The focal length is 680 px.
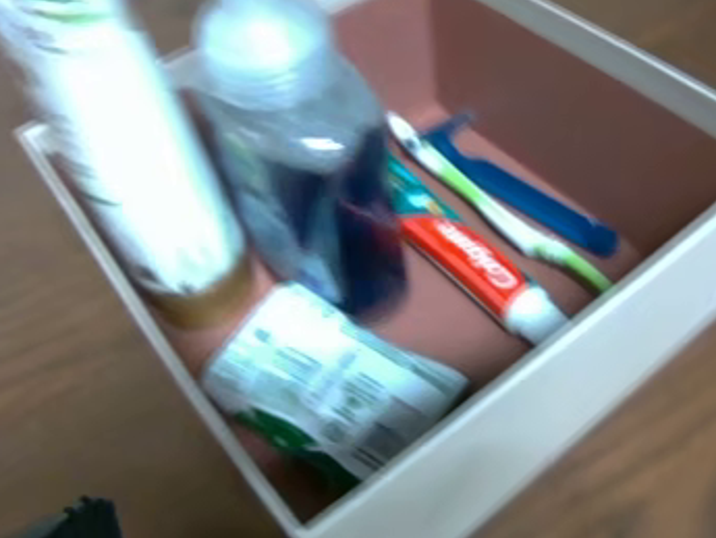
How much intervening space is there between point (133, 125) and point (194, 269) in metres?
0.069

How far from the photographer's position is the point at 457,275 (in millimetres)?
285

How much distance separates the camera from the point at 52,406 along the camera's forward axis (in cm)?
29.4

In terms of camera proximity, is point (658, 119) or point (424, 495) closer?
point (424, 495)

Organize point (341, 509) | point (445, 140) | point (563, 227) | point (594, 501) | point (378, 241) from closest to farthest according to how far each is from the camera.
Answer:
point (341, 509) → point (594, 501) → point (378, 241) → point (563, 227) → point (445, 140)

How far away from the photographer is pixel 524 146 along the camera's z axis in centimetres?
32.4

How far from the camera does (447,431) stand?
0.160 meters

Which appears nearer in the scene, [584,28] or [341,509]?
[341,509]

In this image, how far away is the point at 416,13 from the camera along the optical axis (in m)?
0.319

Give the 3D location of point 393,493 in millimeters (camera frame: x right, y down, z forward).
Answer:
(9, 54, 162)

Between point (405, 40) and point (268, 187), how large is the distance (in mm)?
128

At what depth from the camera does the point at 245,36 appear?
209 mm

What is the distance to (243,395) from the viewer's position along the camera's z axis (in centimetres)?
24.9

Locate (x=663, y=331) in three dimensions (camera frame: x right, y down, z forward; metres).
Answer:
(0.108, 0.022, 0.227)

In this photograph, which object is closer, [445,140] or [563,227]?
[563,227]

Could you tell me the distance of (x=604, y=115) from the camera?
0.263 m

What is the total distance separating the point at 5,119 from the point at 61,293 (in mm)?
157

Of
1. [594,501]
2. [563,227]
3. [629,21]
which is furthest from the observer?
[629,21]

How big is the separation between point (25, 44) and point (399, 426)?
16.1 cm

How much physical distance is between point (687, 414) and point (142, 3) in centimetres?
44.8

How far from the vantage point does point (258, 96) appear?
8.54 inches

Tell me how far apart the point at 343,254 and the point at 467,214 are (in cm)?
9.0

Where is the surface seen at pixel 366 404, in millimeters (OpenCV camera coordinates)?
(3, 47, 235)
